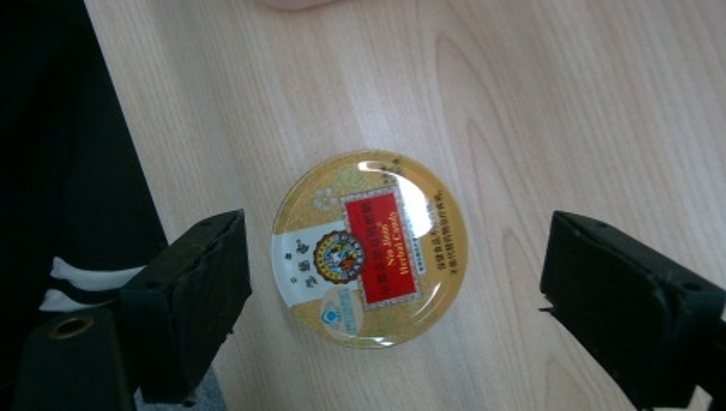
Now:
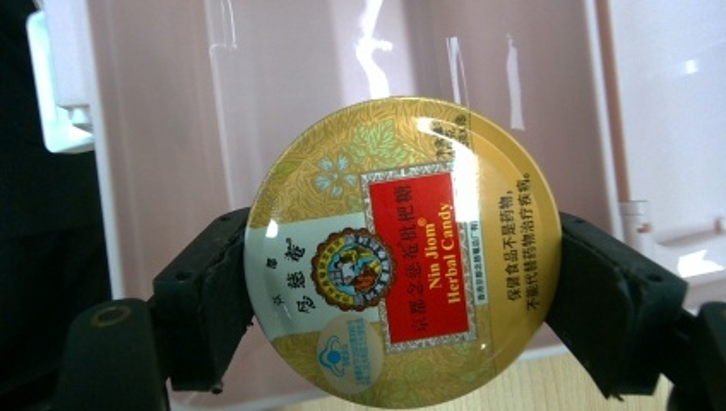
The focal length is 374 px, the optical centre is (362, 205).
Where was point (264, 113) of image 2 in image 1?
out of view
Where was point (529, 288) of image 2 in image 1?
moved
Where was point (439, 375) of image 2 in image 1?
moved
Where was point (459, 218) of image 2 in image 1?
moved
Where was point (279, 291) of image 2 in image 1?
moved
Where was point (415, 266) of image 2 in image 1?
moved
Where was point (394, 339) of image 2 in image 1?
moved
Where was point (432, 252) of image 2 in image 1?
moved
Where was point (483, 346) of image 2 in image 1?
moved
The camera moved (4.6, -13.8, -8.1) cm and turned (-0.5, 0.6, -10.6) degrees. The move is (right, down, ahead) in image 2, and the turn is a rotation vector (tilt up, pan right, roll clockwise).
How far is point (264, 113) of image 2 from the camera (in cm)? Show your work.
In image 1: out of view, so can't triangulate
Depth by eye ≈ 23.0 cm
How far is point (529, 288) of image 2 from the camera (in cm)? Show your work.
In image 1: it moved, so can't triangulate
Depth by eye ≈ 8.0 cm
